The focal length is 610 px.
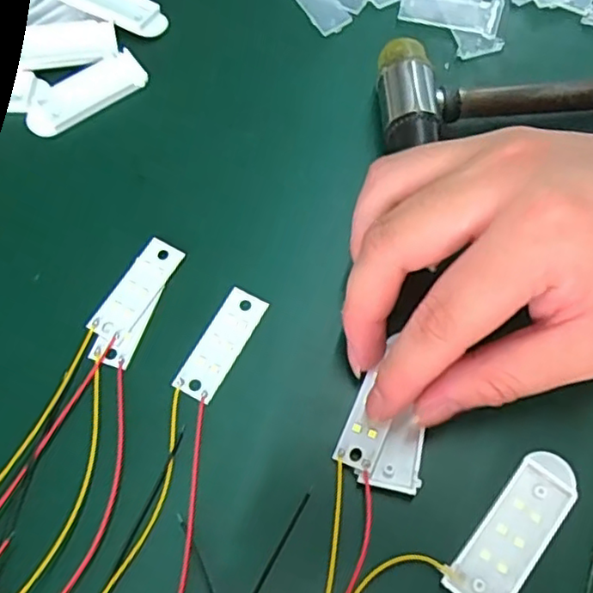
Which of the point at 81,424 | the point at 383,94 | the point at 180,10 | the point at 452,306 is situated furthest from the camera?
the point at 180,10

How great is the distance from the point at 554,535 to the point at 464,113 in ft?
0.55

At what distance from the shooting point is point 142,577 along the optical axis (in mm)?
203

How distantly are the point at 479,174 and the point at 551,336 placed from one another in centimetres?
5.5

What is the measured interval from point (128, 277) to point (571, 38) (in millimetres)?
236

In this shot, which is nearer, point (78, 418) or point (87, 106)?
point (78, 418)

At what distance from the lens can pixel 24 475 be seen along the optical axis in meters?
0.22

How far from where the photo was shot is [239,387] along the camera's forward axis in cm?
23.0

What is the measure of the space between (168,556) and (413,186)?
0.486ft

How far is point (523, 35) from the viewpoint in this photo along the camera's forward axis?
11.70 inches

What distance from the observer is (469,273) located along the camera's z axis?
0.578 feet

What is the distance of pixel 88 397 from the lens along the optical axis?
0.23 m

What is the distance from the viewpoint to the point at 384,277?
0.20 meters

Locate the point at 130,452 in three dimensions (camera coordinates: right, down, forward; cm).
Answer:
(-6.1, 5.7, 22.4)

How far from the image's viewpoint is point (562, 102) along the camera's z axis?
10.20 inches

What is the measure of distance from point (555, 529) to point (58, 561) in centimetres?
16.6

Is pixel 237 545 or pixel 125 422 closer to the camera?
pixel 237 545

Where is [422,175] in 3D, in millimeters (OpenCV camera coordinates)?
(41, -40, 201)

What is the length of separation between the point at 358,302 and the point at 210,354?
6.4cm

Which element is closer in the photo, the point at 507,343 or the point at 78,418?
the point at 507,343

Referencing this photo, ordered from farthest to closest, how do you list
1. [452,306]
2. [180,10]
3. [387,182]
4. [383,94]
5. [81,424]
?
[180,10], [383,94], [81,424], [387,182], [452,306]

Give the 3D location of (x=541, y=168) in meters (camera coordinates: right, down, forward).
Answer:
(0.069, -0.036, 0.174)

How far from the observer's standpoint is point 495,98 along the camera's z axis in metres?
0.26
